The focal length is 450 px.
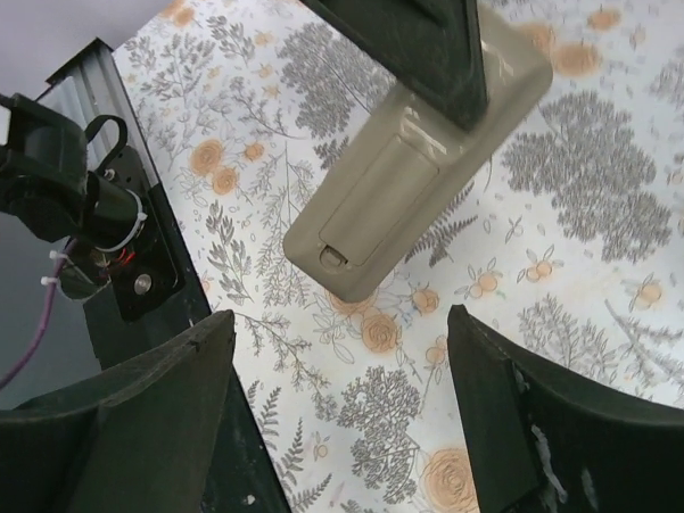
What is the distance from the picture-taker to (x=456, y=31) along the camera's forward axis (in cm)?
15.5

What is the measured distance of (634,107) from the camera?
302 mm

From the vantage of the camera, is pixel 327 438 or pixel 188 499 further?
pixel 327 438

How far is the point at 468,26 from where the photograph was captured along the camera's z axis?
0.153 m

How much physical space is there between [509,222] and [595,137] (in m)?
0.083

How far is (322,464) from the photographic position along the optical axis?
302mm

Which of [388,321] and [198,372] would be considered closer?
[198,372]

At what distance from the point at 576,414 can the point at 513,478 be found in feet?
0.104

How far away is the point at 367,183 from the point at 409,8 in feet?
0.216

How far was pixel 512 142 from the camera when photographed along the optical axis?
32.8 centimetres

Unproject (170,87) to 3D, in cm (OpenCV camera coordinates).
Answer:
(-19.4, -19.1, 50.6)

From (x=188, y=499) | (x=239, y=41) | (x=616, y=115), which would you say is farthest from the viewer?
(x=239, y=41)

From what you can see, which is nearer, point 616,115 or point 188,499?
point 188,499

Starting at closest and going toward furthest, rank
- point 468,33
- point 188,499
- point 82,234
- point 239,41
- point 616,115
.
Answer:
1. point 188,499
2. point 468,33
3. point 616,115
4. point 82,234
5. point 239,41

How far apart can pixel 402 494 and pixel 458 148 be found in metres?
0.218

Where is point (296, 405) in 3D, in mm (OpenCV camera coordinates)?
(-33, 108, 323)

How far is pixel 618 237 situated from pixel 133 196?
16.24 inches

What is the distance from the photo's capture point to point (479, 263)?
30.7cm

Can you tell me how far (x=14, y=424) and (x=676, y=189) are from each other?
0.340 metres

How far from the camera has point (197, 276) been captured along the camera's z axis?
40.5 centimetres

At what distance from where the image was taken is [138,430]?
80 mm

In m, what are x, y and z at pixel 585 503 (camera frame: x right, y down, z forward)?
(0.037, 0.037, 0.066)

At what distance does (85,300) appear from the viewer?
0.445m
